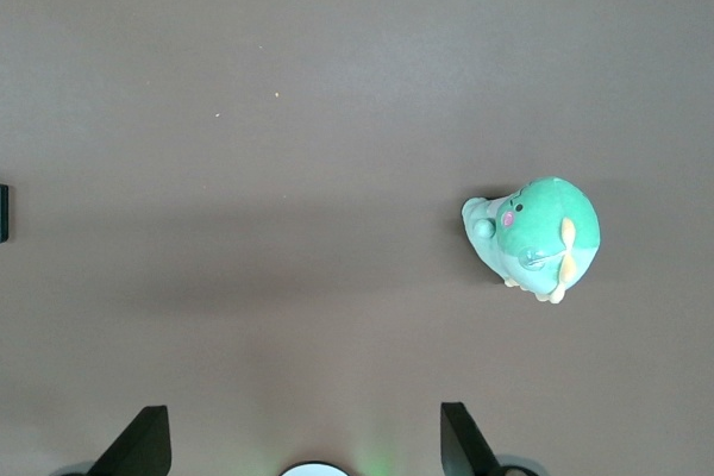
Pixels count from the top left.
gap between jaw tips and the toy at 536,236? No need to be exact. ~37 centimeters.
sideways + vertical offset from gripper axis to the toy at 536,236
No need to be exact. 22 centimeters to the right and 3 centimeters up.
